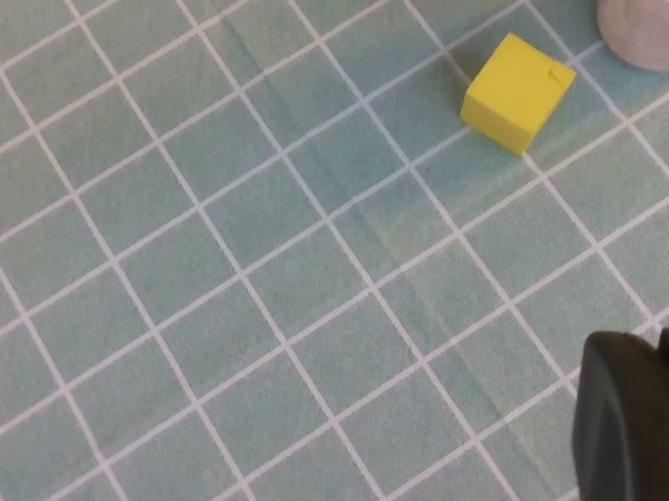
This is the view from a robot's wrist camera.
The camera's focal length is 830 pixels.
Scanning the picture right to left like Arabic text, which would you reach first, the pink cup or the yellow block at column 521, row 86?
The pink cup
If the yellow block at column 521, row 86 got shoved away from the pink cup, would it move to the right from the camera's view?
No
